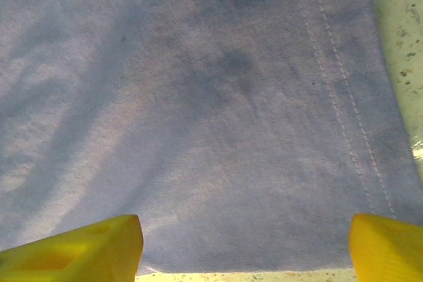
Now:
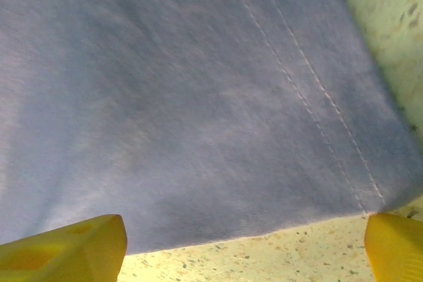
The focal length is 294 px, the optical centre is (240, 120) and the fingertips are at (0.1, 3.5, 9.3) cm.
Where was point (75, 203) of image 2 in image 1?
[146, 222]
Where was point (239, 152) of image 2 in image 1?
[302, 203]
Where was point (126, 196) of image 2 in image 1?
[195, 223]
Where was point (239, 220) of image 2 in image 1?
[289, 256]
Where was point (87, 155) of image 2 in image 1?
[172, 186]
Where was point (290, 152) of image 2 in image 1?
[342, 210]
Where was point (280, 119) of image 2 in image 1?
[339, 185]
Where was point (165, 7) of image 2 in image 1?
[275, 96]
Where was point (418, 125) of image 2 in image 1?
out of view
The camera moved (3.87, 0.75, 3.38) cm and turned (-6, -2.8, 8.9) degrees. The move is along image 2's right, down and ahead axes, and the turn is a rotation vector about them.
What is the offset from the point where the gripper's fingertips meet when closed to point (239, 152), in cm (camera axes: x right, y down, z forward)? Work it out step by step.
Same point in image 1: (302, 203)
Lens distortion: small
Without the rotation = (302, 203) rotated by (6, 2.8, -8.9) degrees = (325, 160)
Parallax in x = 325 − 239 = 86 px
Pixels from centre = 325 − 240 = 85 px
Depth = (focal length × move right − pixels from centre × move ahead) ÷ parallax = (294 × 3.87 − 85 × 3.38) ÷ 86 = (1137.78 − 287.3) ÷ 86 = 850.48 ÷ 86 = 9.9 cm
Right of the camera = (x − centre x) × depth ÷ focal length = (239 − 240) × 9.9 ÷ 294 = 0.0 cm
Down from the camera = (y − centre y) × depth ÷ focal length = (152 − 120) × 9.9 ÷ 294 = 1.1 cm
Offset = (right, down, depth) − fingertips = (0.0, 1.1, 9.9) − (0.1, 3.5, 9.3) = (-0.1, -2.4, 0.6) cm
Between the fingers? no
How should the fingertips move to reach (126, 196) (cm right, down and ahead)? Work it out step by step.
Same point in image 1: (195, 223)
Lens distortion: small
Without the rotation = (195, 223) rotated by (6, 2.8, -8.9) degrees = (224, 194)
Parallax in x = 224 − 126 = 98 px
Pixels from centre = 224 − 240 = -16 px
Depth = (focal length × move right − pixels from centre × move ahead) ÷ parallax = (294 × 3.87 − (-16) × 3.38) ÷ 98 = (1137.78 − (-54.08)) ÷ 98 = 1191.86 ÷ 98 = 12.2 cm
Right of the camera = (x − centre x) × depth ÷ focal length = (126 − 240) × 12.2 ÷ 294 = -4.7 cm
Down from the camera = (y − centre y) × depth ÷ focal length = (196 − 120) × 12.2 ÷ 294 = 3.2 cm
Offset = (right, down, depth) − fingertips = (-4.7, 3.2, 12.2) − (0.1, 3.5, 9.3) = (-4.8, -0.3, 2.9) cm
Between the fingers? no
